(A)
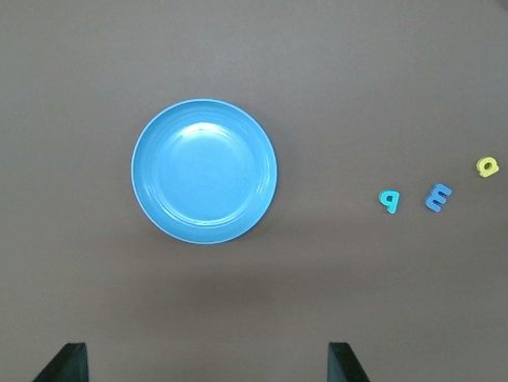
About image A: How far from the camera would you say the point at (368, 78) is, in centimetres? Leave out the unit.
56.1
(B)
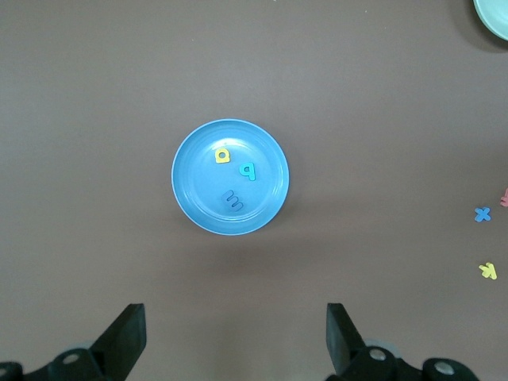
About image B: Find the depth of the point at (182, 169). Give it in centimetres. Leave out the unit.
52.5
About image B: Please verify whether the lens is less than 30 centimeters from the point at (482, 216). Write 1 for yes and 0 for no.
0
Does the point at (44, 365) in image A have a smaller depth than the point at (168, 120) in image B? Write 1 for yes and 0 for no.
0
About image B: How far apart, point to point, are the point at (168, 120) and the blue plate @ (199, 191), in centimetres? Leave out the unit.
13.1
